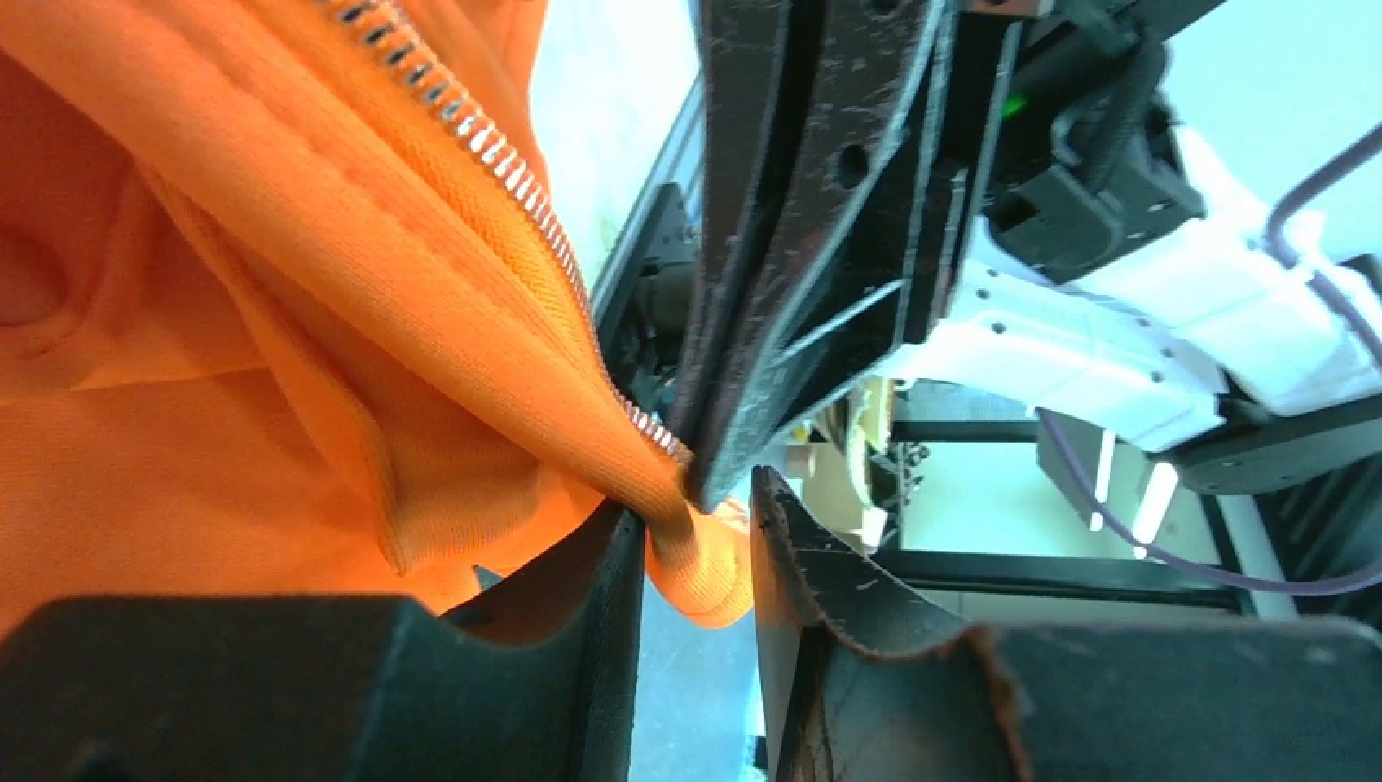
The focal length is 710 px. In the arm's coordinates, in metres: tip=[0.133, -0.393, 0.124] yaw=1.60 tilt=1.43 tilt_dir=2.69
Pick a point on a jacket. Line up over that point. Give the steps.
Jacket: at (313, 411)
Going straight down, the gripper lands at: (424, 487)
Offset right in the image: about -0.028 m
Offset up in the image: about 0.014 m
Image right, in the arm's axes = (cos(yaw), sin(yaw)) = (cos(1.60), sin(1.60)) = (-0.029, 1.000)
Image up, in the arm's axes = (-sin(yaw), cos(yaw)) = (-1.000, -0.029)
Move = offset right * image right + offset up * image up = -0.028 * (-0.029, 1.000) + 0.014 * (-1.000, -0.029) = (-0.013, -0.028) m
New position = tip + move = (0.133, -0.393) + (-0.013, -0.028) = (0.120, -0.421) m
Length of the move = sqrt((-0.013)^2 + (-0.028)^2) = 0.031 m
Lined up already (within 0.02 m)? 0.031 >= 0.02, so no
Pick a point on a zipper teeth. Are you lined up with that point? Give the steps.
Zipper teeth: at (486, 142)
Going straight down, the gripper lands at: (424, 487)
Offset right in the image: about -0.063 m, after correcting for the viewing angle (in raw pixels, the point is right of the landing spot)
Offset up in the image: about 0.046 m
Image right, in the arm's axes = (cos(yaw), sin(yaw)) = (cos(1.60), sin(1.60)) = (-0.029, 1.000)
Image up, in the arm's axes = (-sin(yaw), cos(yaw)) = (-1.000, -0.029)
Move = offset right * image right + offset up * image up = -0.063 * (-0.029, 1.000) + 0.046 * (-1.000, -0.029) = (-0.044, -0.064) m
New position = tip + move = (0.133, -0.393) + (-0.044, -0.064) = (0.089, -0.457) m
Length of the move = sqrt((-0.044)^2 + (-0.064)^2) = 0.078 m
Lined up (within 0.02 m)? 0.078 >= 0.02, so no
